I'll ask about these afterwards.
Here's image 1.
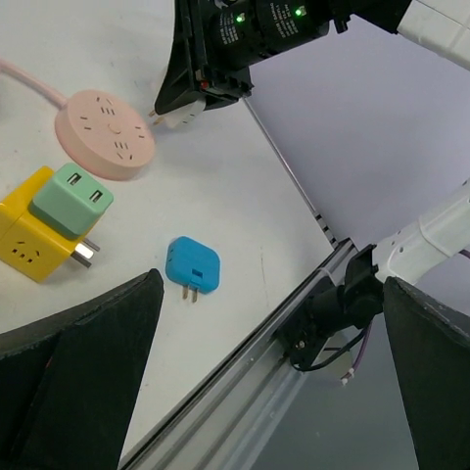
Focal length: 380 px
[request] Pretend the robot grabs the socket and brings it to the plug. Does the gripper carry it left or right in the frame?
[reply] right
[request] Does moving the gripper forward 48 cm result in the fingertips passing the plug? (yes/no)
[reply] yes
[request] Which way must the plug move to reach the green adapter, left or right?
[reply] left
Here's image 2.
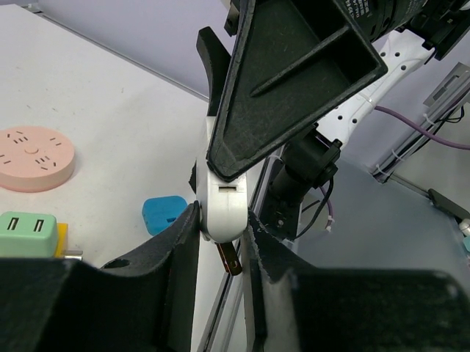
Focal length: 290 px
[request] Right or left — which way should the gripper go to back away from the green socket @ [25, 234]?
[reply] right
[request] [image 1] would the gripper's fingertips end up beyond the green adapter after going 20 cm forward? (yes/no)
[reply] yes
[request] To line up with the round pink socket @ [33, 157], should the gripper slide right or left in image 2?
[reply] left
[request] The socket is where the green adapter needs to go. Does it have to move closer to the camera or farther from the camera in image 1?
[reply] farther
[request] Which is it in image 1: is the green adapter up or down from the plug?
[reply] down
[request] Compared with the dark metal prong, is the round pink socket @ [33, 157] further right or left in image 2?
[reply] left
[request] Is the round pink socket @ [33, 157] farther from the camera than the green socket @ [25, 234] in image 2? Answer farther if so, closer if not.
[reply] farther
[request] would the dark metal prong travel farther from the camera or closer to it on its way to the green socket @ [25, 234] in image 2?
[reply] farther
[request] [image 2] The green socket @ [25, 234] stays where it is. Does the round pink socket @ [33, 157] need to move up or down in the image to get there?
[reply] down
